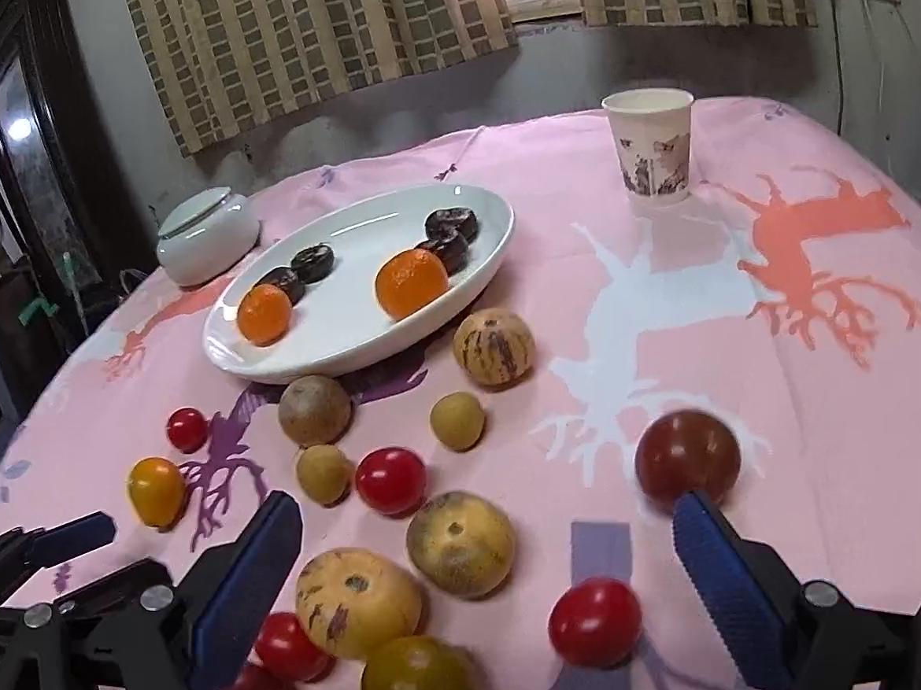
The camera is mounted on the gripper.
Question: Which item is bigger in physical size, the paper cup or the small red tomato at (595, 620)?
Answer: the paper cup

Question: Toward the paper cup: does the small red tomato at (595, 620) go closer to the camera or farther from the camera?
Answer: farther

Question: If the robot picked up the small red tomato at (595, 620), which horizontal direction would it need to carry it to reach the dark red tomato at (389, 481)?
Answer: left

Question: To bring the paper cup to the white plate at (341, 329), should the robot move it toward the left or the right side of the image?
Answer: left

